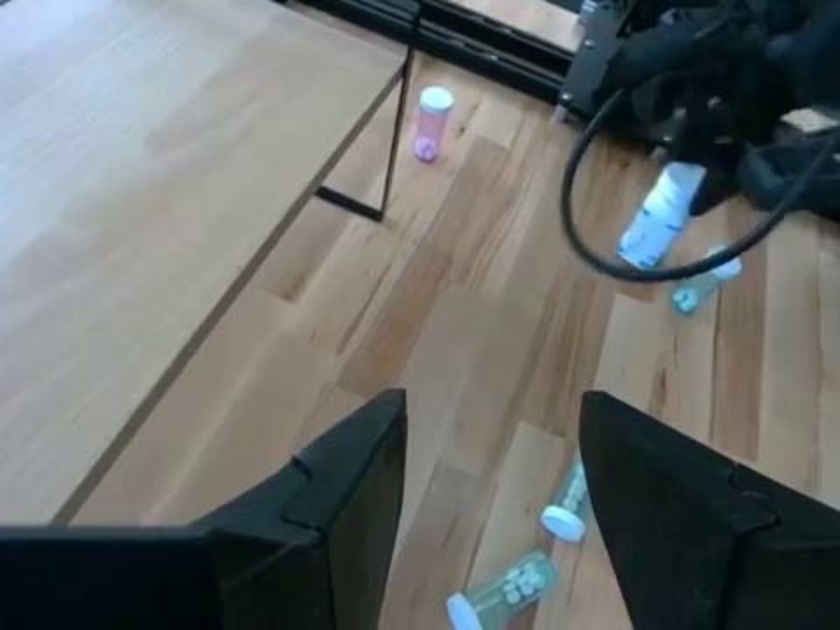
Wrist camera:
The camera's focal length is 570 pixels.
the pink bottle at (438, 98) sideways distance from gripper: left: 22 millimeters
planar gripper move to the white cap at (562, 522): right: 57 millimeters and down: 178 millimeters
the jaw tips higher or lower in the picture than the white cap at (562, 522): higher
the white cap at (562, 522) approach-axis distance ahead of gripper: 186 millimeters
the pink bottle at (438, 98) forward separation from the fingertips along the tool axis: 398 millimeters
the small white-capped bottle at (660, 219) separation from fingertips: 366 millimeters
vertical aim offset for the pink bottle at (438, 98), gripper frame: up: 67 millimeters
